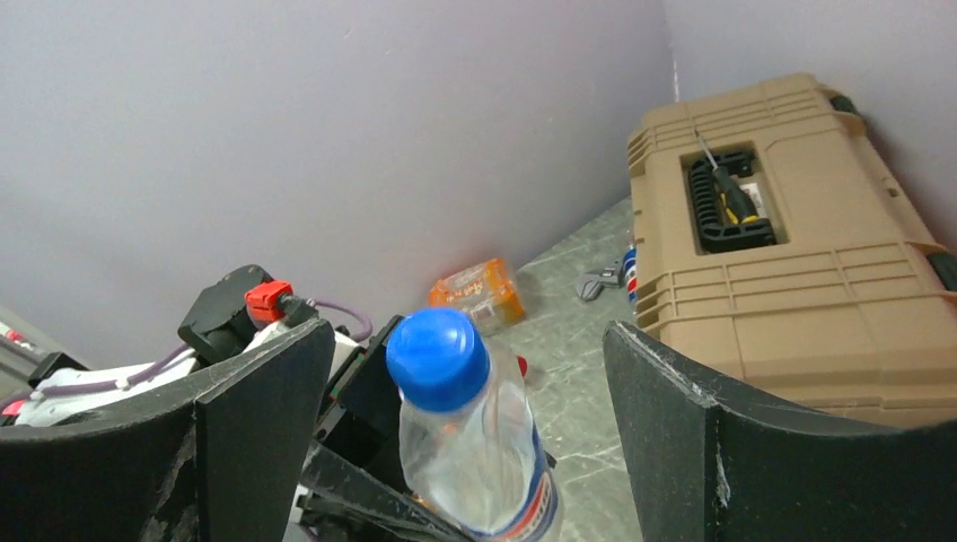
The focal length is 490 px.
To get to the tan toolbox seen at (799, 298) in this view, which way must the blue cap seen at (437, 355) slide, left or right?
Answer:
Right.
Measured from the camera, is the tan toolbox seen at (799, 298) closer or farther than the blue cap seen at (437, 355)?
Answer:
Farther.
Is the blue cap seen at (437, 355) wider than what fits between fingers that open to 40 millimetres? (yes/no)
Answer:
No.
